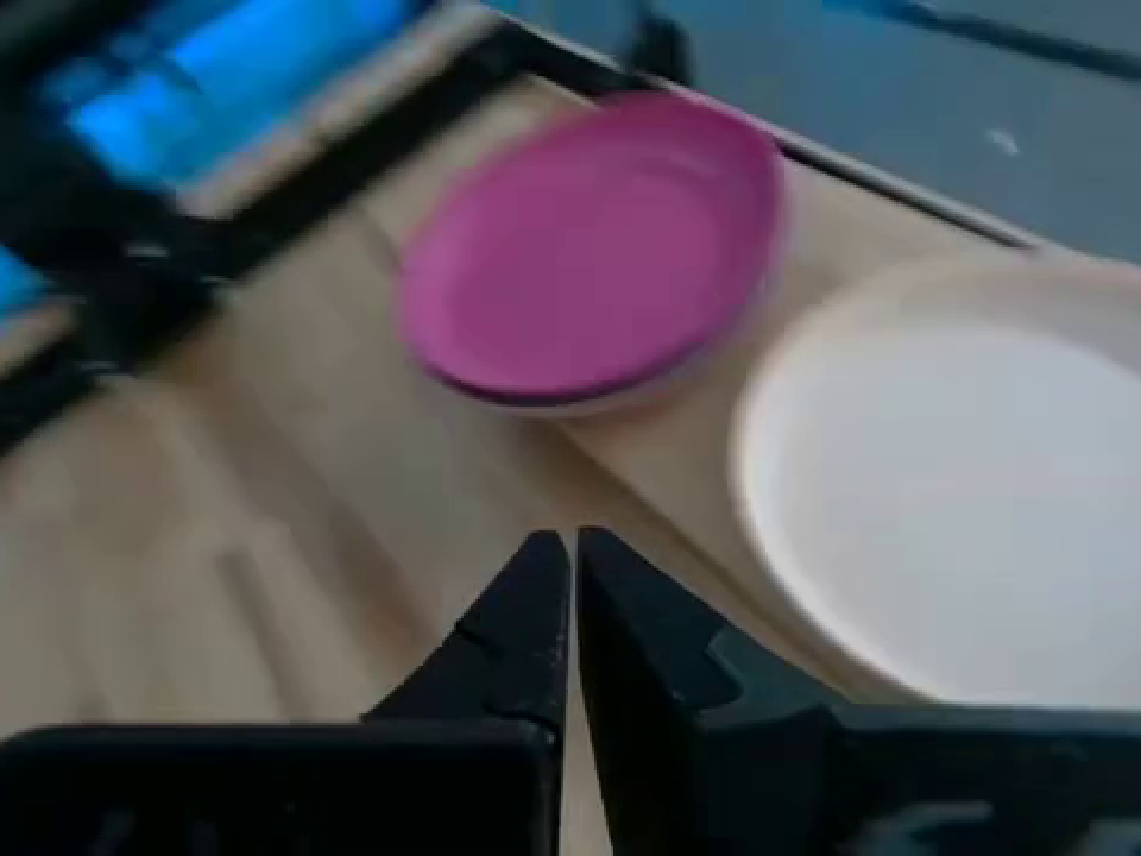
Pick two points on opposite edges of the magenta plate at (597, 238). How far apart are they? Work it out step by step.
Physical size: about 19.1 cm
Opposite edges: (417, 356), (778, 149)
Size in pixels = sqrt((778 - 417)^2 + (356 - 149)^2) = 416 px
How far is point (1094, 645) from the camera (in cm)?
22.3
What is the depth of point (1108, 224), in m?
1.38
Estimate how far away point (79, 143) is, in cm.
52.1
